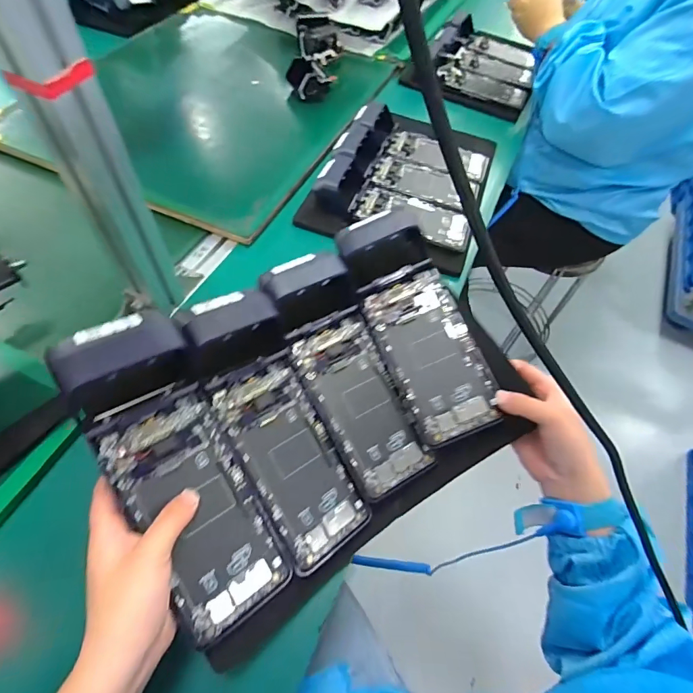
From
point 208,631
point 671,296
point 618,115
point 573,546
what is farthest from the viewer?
point 671,296

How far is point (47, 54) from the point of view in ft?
0.835

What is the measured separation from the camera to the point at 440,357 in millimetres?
371

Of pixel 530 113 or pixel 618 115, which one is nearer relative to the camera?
pixel 618 115

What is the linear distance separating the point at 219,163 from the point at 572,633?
177.1 cm

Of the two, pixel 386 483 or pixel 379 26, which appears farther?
pixel 379 26

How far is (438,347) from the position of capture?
14.72 inches

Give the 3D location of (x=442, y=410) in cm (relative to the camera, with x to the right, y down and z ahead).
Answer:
(8.5, 5.7, 36.0)

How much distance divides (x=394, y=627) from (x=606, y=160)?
3.747ft

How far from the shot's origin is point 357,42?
87.7 centimetres

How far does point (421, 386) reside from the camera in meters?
0.369

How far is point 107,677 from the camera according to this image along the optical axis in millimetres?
226

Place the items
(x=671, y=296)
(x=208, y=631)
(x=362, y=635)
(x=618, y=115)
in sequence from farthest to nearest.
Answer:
1. (x=671, y=296)
2. (x=618, y=115)
3. (x=362, y=635)
4. (x=208, y=631)

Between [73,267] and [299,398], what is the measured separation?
47.4 centimetres

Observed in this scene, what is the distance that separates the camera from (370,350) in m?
0.391

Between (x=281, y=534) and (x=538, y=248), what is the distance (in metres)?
1.051

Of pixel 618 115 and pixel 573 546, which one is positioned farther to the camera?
pixel 618 115

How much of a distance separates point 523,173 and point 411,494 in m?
0.771

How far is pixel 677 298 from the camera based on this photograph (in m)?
1.546

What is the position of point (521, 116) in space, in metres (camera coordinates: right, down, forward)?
(0.340, -0.446, 0.788)

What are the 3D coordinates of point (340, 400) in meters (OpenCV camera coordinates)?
(-0.006, 0.048, 0.366)

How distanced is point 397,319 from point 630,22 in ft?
2.235

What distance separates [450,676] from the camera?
946 millimetres
